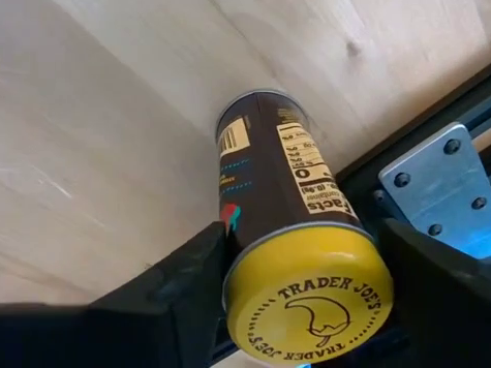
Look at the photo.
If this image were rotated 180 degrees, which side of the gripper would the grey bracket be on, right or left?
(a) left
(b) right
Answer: a
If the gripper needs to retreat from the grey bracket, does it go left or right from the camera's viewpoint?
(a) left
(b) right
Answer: a
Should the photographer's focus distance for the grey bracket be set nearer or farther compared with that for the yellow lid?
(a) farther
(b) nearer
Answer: a
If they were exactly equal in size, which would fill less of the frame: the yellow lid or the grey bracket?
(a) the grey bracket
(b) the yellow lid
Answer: a
